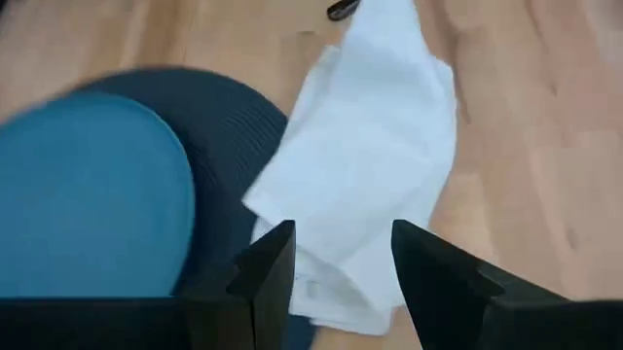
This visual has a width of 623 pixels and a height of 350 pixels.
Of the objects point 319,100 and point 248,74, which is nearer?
point 319,100

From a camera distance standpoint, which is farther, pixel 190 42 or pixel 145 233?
pixel 190 42

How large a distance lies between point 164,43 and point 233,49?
8.4 centimetres

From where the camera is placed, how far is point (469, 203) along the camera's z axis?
25.0 cm

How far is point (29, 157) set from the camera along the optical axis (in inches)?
12.02

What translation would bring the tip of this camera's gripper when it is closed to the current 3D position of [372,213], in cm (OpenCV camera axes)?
(3.5, 0.9, 12.9)

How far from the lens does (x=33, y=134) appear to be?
313 mm

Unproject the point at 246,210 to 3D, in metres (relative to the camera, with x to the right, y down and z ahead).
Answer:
(-0.055, 0.029, 0.266)

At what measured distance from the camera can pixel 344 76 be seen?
263mm

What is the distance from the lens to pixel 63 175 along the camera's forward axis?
294mm

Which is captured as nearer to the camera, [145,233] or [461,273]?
[461,273]

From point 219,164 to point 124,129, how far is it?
105mm

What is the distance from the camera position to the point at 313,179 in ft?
0.827

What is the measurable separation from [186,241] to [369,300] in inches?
5.82

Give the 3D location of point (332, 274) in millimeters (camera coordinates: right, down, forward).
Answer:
(15, 71, 229)

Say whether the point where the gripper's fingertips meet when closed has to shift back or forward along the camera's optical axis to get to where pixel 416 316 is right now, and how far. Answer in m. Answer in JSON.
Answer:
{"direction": "back", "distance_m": 0.022}

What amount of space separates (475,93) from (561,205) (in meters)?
0.117

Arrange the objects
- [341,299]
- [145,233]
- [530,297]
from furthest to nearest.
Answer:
[145,233]
[341,299]
[530,297]

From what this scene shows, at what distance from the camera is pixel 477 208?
0.814 feet

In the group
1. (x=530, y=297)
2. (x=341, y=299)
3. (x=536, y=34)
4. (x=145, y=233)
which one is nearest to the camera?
(x=530, y=297)

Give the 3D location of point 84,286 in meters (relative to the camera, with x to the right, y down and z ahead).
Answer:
(-0.183, 0.088, 0.250)

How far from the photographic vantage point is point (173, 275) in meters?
0.242

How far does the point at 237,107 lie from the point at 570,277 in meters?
0.305

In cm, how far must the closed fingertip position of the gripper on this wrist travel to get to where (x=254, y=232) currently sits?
15.7

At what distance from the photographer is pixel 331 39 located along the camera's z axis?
331 mm

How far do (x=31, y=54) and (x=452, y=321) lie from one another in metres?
0.508

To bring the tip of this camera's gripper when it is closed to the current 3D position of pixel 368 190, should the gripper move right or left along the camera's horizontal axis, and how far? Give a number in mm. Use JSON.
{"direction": "right", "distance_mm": 33}
